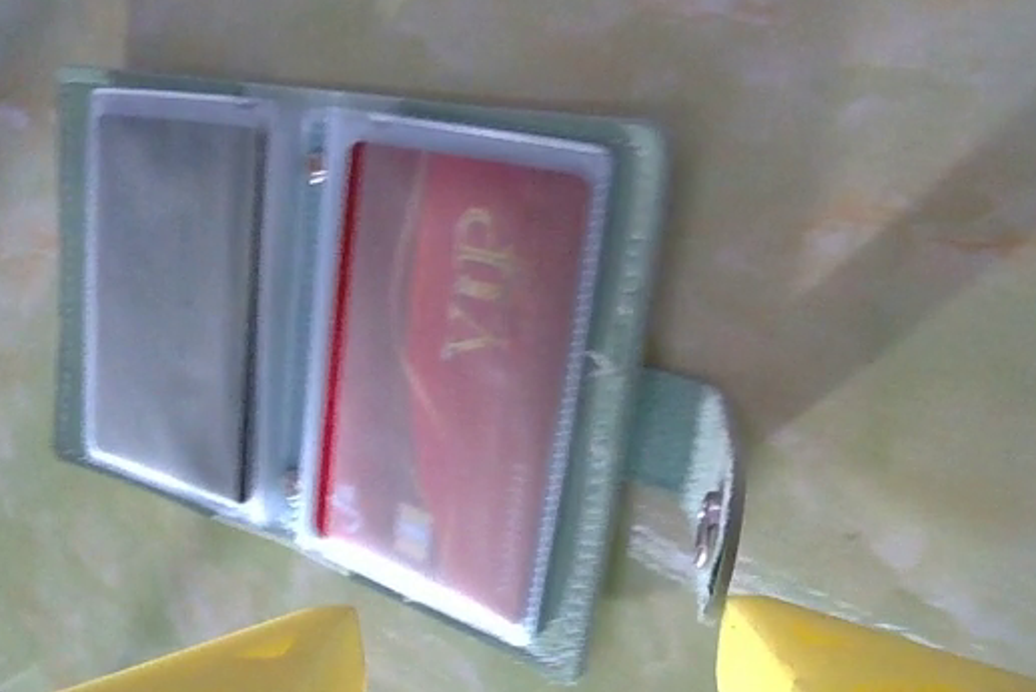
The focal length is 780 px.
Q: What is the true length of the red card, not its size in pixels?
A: close to 8.3 centimetres
